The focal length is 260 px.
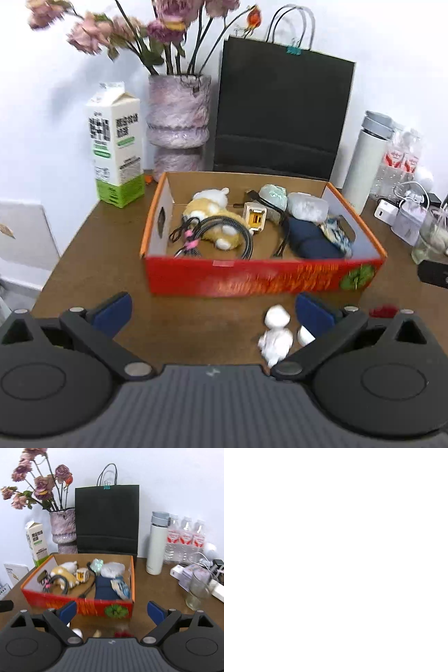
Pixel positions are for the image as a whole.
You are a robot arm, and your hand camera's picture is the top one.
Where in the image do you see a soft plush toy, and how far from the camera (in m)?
(212, 211), 0.385 m

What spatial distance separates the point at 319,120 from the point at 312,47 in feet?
0.633

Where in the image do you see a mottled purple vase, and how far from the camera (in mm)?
[179, 114], 449 mm

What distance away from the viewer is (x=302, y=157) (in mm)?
505

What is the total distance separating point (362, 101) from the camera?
52.0cm

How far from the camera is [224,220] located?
366 mm

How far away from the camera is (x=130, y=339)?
261 millimetres

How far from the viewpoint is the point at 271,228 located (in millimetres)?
455

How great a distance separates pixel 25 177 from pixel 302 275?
2.832 ft

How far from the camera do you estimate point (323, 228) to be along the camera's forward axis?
40.3 centimetres

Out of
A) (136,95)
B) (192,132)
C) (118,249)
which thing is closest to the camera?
(118,249)

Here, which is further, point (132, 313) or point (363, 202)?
point (363, 202)

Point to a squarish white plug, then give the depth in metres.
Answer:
(255, 217), 0.416 metres

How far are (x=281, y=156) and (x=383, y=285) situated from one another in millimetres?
318

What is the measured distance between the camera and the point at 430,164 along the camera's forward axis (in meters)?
0.592

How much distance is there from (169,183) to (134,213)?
0.087m

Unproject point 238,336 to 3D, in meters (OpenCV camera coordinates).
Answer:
(0.018, 0.131, 0.282)

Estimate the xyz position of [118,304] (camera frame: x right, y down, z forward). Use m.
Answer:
(-0.053, 0.040, 0.116)

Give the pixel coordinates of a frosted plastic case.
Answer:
(307, 207)

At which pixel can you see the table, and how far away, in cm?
[107,241], 39.0 cm

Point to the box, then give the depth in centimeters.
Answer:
[262,276], 30.3 centimeters

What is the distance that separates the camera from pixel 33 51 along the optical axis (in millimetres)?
429

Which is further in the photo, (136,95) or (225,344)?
(136,95)
